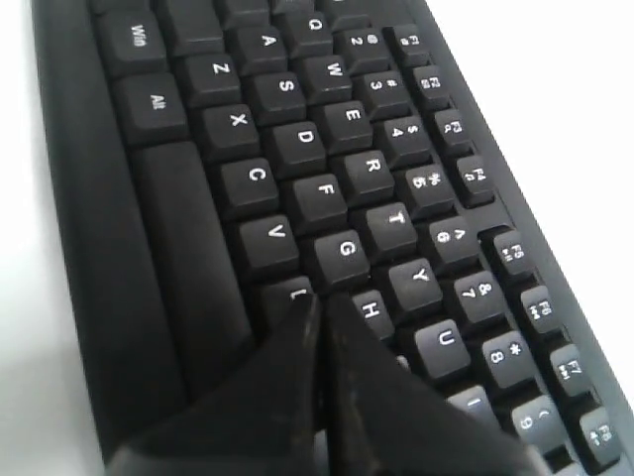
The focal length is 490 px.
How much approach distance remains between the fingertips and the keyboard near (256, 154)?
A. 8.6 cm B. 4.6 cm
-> B
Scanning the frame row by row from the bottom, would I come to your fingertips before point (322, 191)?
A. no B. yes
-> B
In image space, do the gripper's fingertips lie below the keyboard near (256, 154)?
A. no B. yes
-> B
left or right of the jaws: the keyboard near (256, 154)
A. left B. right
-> A
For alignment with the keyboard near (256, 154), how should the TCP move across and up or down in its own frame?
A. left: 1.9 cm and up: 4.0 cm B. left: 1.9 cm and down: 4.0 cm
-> A
